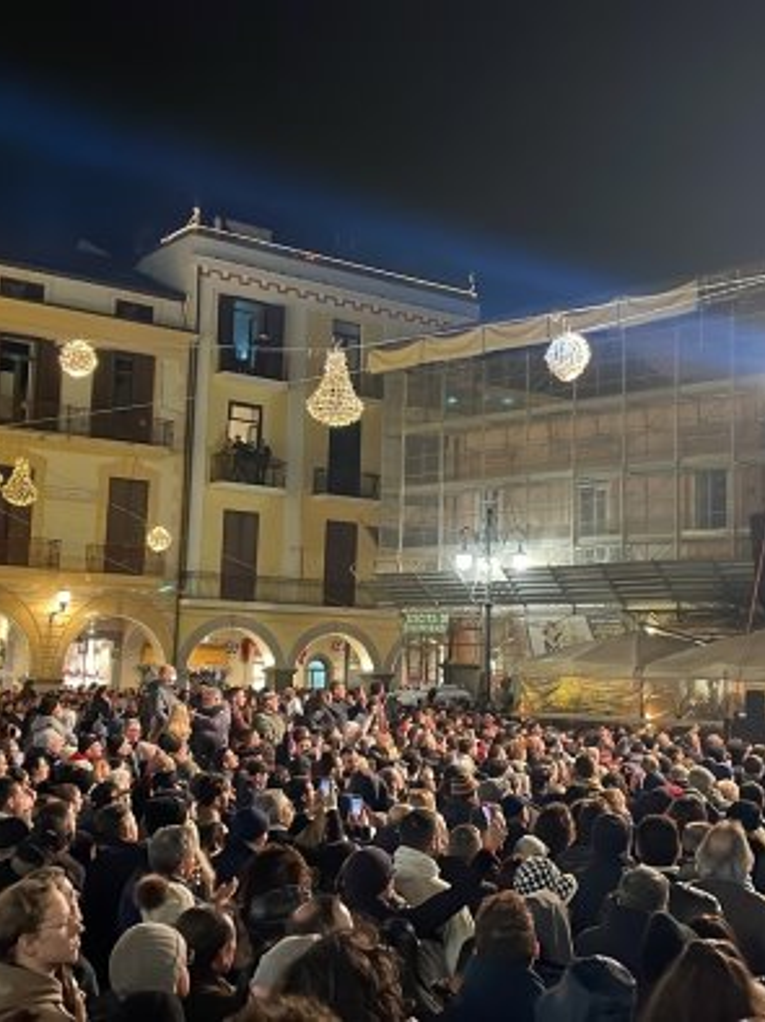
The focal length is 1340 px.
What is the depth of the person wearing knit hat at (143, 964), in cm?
427.3
